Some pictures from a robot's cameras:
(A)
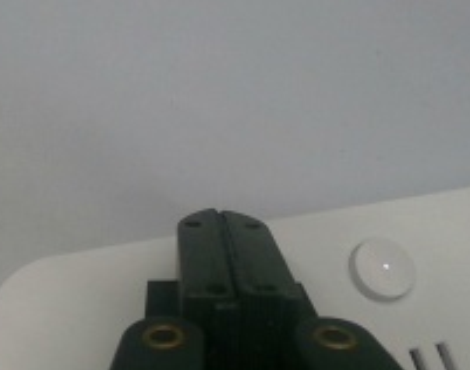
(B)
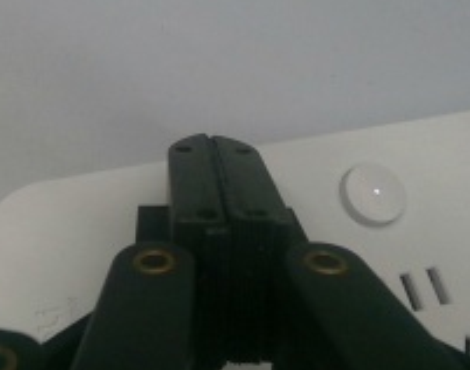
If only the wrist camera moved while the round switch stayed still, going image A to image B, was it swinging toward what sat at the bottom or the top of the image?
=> The bottom
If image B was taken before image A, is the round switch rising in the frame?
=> No
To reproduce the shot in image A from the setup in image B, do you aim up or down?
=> Up
